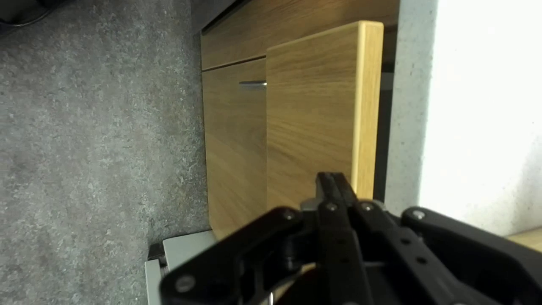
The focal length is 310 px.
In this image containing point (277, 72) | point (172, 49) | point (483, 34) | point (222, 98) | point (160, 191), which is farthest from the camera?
point (160, 191)

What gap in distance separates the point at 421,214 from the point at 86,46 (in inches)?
38.59

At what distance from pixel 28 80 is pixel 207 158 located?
0.505 metres

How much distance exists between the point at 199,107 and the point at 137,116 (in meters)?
0.187

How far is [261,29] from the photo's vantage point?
17.61 inches

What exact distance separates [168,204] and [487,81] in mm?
983

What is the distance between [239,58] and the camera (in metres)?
0.552

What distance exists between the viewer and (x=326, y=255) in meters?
0.091

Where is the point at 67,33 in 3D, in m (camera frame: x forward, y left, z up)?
(0.832, 0.547, 0.321)

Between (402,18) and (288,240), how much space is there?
153mm

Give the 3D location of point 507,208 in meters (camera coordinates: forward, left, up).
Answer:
(0.223, -0.169, -0.040)

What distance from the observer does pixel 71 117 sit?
0.871 meters

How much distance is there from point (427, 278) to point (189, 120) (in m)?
0.979

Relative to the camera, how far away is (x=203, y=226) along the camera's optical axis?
1.087 metres

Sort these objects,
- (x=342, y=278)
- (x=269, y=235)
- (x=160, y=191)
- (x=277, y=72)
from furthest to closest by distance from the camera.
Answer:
(x=160, y=191) → (x=277, y=72) → (x=269, y=235) → (x=342, y=278)

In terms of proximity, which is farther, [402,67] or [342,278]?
[402,67]

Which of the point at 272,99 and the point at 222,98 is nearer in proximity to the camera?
the point at 272,99

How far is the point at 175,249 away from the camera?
962 millimetres

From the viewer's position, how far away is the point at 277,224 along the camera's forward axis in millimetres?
114

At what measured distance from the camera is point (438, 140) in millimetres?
186

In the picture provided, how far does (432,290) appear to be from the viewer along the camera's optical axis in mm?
75

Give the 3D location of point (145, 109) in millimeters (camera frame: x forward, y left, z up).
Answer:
(943, 383, 132)
